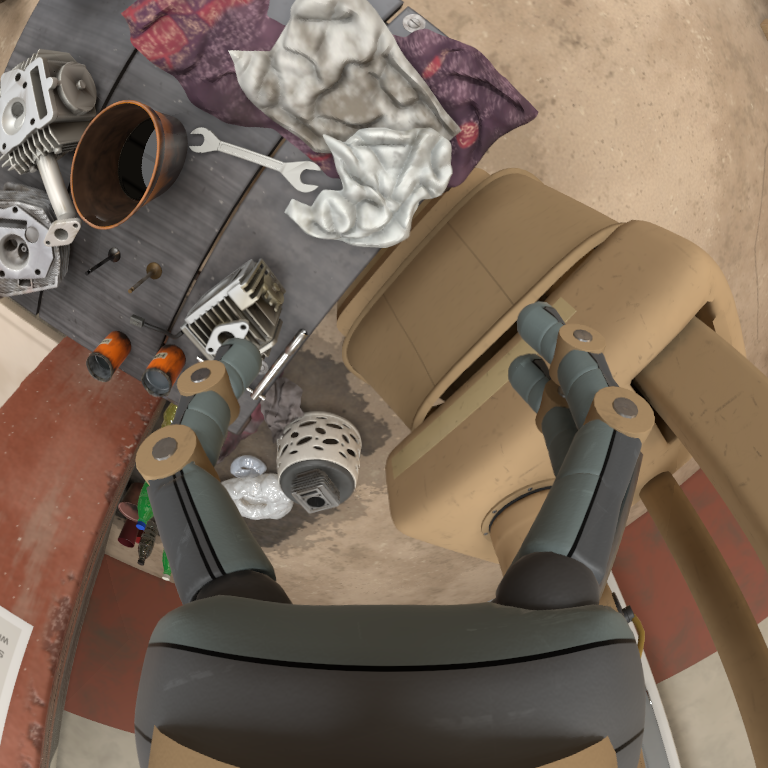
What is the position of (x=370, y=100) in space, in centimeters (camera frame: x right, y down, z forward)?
(-1.3, -28.3, 30.3)

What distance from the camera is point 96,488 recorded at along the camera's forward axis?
51.4 centimetres

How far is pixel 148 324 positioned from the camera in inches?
16.96

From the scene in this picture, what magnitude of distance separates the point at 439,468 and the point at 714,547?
1.104ft

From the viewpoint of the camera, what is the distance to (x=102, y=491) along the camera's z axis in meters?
0.520

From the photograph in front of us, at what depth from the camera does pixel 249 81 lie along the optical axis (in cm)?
26.6

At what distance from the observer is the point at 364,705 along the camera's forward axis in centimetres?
2.6

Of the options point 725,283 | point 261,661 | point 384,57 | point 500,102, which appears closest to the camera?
point 261,661

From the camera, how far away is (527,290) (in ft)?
1.260

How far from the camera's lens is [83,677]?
1.056 m

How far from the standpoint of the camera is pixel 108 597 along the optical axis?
4.875 feet

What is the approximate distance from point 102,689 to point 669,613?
3.040m

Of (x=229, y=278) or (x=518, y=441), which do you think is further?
(x=229, y=278)

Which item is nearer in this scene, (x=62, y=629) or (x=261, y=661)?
(x=261, y=661)

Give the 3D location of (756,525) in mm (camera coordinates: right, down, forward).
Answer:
(246, 94, 150)

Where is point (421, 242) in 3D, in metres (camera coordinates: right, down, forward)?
(0.064, -0.242, 0.614)

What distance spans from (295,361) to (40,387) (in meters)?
0.658

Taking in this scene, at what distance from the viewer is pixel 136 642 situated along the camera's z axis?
55.88 inches

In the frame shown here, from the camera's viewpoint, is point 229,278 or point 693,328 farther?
point 229,278

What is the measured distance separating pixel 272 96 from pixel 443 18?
0.606 m

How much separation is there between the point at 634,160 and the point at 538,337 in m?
1.056

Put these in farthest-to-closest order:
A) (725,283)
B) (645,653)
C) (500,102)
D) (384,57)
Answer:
(645,653)
(500,102)
(384,57)
(725,283)

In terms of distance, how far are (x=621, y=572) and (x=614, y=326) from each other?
2.272m
